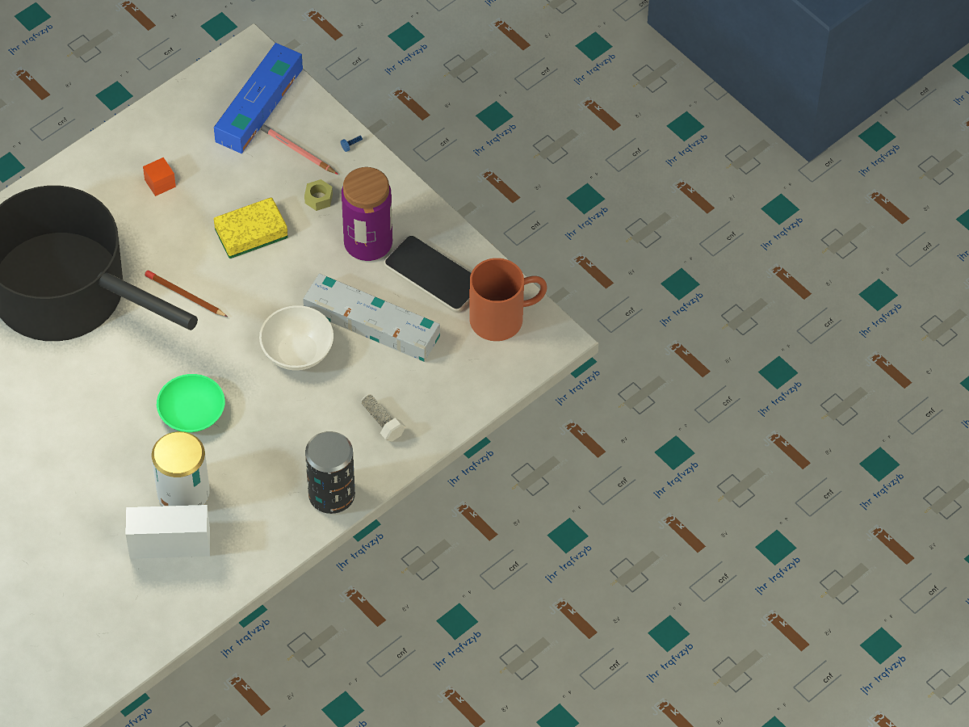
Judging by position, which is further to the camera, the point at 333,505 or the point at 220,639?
the point at 220,639

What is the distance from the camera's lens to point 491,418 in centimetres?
459.4

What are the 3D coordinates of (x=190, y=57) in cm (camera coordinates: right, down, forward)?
(-53.3, -55.4, 580.4)

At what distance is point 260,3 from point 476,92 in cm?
44.4

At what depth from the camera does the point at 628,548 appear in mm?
5257

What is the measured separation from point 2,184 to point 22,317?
3.525ft

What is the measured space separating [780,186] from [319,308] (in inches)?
50.20

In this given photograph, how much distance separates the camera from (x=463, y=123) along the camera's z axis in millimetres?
5729

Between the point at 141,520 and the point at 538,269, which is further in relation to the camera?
the point at 538,269

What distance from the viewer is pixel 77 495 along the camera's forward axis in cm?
451.9

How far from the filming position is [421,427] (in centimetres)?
458.5

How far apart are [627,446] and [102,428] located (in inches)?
43.76

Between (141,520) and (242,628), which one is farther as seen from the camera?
(242,628)

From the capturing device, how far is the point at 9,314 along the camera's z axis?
182.49 inches

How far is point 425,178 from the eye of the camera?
5.661 metres

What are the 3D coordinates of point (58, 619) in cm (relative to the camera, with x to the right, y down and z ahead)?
(-58.7, 35.2, 441.2)

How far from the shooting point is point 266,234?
15.524 feet
